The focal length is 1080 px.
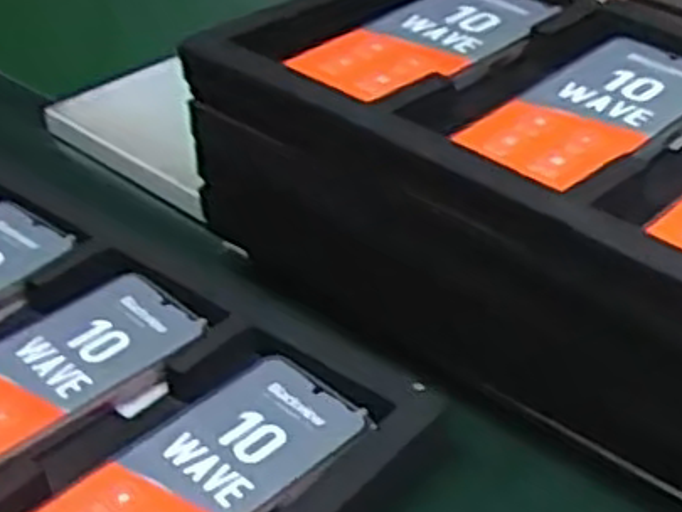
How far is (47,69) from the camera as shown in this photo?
1.175 meters

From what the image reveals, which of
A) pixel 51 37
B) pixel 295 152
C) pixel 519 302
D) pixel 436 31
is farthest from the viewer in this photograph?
pixel 51 37

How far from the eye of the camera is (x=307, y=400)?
1.795ft

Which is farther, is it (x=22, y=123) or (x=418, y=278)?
(x=22, y=123)

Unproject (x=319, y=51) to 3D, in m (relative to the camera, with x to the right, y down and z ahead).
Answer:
(-0.011, -0.111, 0.595)

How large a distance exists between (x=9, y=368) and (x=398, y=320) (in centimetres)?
20.5

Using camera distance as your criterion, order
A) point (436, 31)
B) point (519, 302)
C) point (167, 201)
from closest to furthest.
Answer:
1. point (519, 302)
2. point (436, 31)
3. point (167, 201)

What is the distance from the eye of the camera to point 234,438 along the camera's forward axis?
53.1cm

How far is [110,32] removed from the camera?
117.4cm

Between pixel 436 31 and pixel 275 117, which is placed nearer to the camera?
pixel 275 117

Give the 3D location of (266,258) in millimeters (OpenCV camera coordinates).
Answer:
(-43, 2, 645)

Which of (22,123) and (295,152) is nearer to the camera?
(295,152)

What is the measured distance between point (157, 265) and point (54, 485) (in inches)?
6.36

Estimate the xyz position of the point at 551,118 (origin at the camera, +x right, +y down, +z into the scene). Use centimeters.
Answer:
(10.7, -7.0, 54.5)

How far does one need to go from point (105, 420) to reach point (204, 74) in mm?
186

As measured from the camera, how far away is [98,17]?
45.85 inches

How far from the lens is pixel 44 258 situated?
2.108 ft

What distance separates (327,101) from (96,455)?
8.10 inches

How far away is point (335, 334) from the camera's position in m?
0.585

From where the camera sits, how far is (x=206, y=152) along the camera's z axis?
0.621 m

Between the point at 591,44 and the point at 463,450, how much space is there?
0.240m

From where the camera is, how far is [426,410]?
0.530m

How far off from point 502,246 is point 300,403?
5.36 inches
